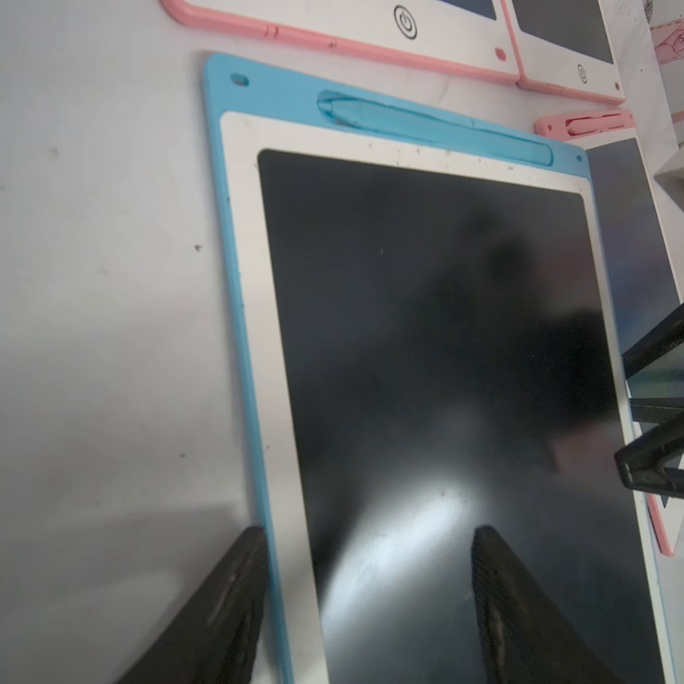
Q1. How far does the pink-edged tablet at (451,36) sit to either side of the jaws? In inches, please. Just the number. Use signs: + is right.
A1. 1.4

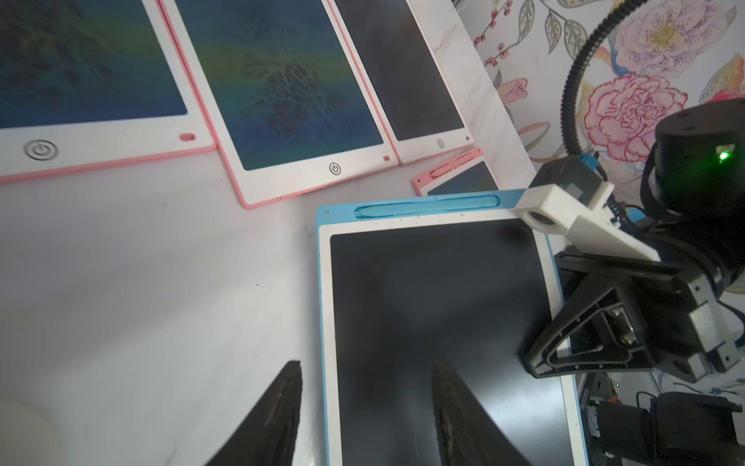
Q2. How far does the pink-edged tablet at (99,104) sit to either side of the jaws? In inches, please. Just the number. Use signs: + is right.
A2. -7.2

